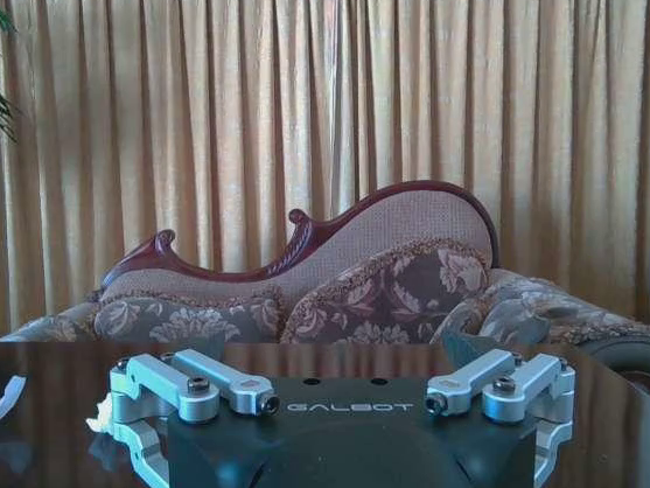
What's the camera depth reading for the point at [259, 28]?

2.32 metres

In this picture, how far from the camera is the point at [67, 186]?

2.42 metres

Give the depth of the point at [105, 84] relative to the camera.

2.36 metres

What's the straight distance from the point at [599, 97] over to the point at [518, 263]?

0.94 metres

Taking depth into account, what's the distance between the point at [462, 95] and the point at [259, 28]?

1.11 metres

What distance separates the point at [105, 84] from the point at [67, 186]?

0.59 metres

